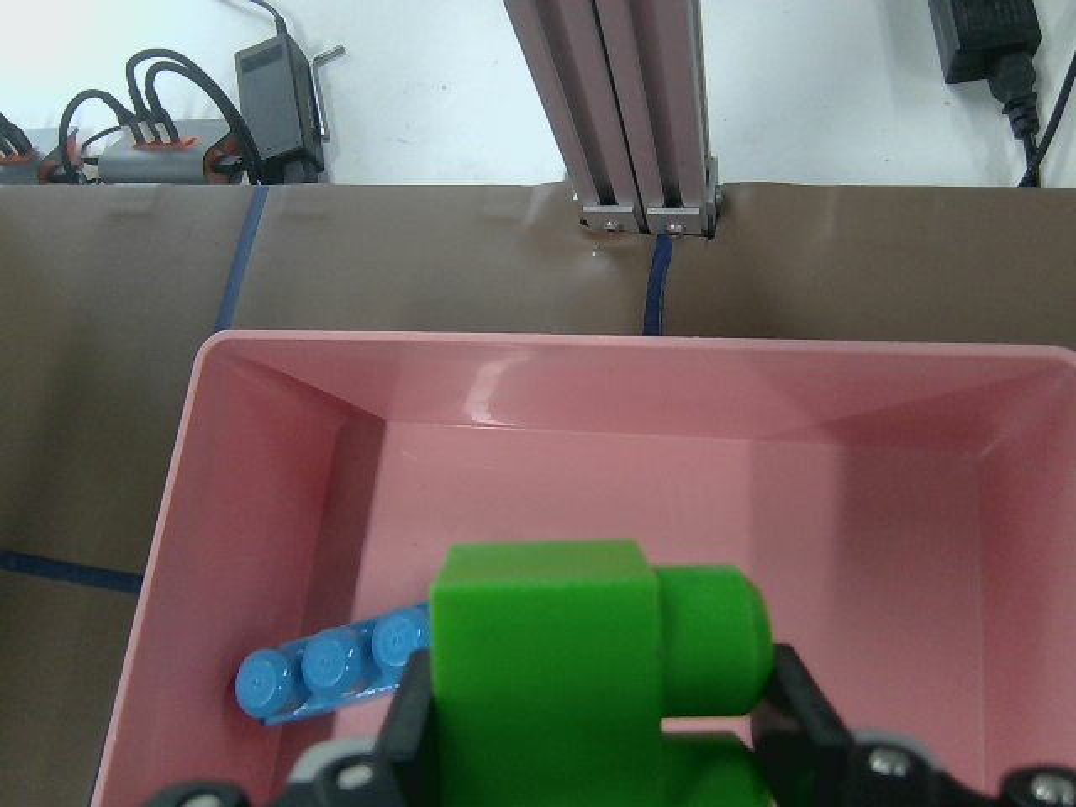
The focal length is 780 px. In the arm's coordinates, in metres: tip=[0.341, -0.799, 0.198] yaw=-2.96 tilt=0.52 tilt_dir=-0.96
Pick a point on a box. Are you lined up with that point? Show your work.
Box: pixel (886, 486)
Spot straight below the gripper: (598, 684)
Gap right in the image ≈ 0.095 m
Gap up in the image ≈ 0.079 m
Image right, in the arm's axes = (cos(yaw), sin(yaw)) = (cos(-2.96), sin(-2.96)) = (-0.984, -0.181)
Image up, in the arm's axes = (-sin(yaw), cos(yaw)) = (0.181, -0.984)
Move = gap right · image right + gap up · image up = 0.095 · (-0.984, -0.181) + 0.079 · (0.181, -0.984) = (-0.079, -0.095) m
Goal = tip + move = (0.341, -0.799) + (-0.079, -0.095) = (0.262, -0.894) m
Length of the move = √((-0.079)² + (-0.095)²) = 0.124 m
Lined up (within 0.02 m)? 0.124 ≥ 0.02, so no
